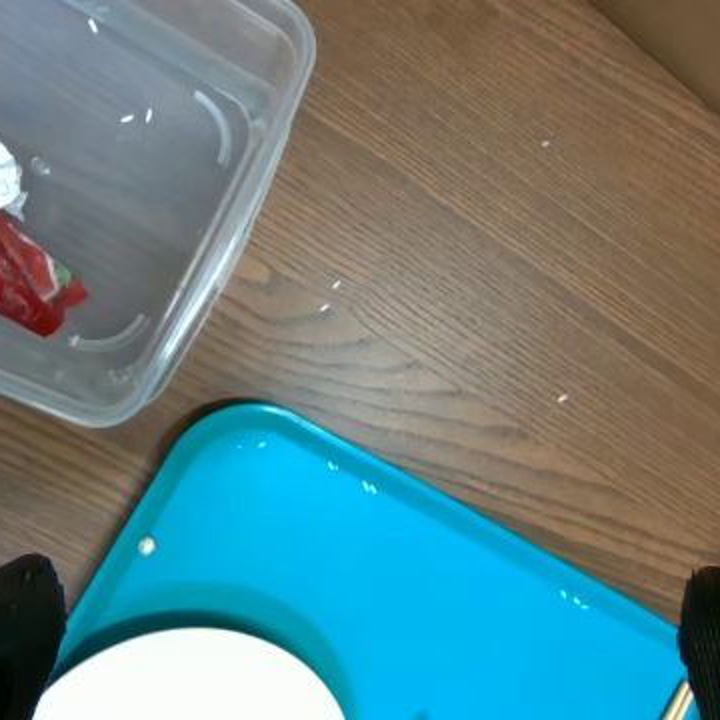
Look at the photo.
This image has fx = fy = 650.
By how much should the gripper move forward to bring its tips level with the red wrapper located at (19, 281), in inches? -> roughly 8.4 inches
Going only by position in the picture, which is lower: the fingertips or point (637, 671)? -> point (637, 671)
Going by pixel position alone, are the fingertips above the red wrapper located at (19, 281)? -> no
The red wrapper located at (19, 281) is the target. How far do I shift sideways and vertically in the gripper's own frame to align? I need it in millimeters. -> left 164 millimeters / down 25 millimeters
